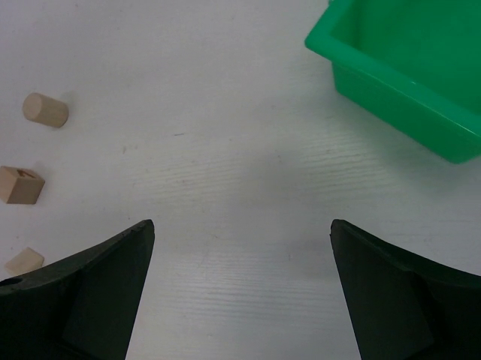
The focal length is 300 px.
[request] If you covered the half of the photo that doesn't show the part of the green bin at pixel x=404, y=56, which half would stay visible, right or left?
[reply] Right.
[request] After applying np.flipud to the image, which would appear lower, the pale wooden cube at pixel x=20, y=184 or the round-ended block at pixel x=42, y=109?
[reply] The round-ended block.
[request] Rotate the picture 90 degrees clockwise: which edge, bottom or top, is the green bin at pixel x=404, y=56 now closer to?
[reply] Bottom.
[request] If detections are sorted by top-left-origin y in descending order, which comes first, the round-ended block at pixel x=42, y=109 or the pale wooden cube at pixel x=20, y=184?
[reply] The pale wooden cube.
